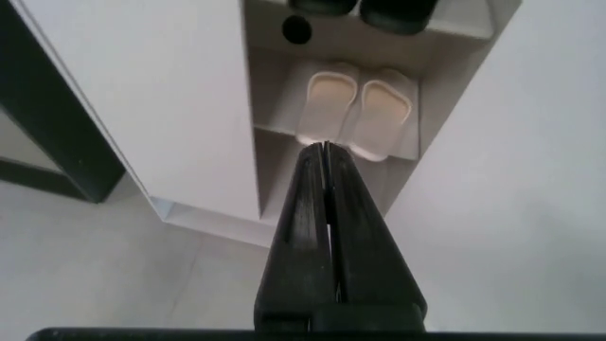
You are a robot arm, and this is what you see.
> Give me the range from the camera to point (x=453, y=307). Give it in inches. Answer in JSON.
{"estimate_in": 28.6}
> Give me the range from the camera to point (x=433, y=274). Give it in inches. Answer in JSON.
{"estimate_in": 30.2}
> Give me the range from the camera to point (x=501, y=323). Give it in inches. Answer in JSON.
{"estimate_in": 28.1}
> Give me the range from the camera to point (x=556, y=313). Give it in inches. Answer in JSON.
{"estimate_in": 28.2}
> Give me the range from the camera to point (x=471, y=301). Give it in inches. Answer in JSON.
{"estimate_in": 28.8}
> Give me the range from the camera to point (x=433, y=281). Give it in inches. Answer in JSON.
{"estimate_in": 29.9}
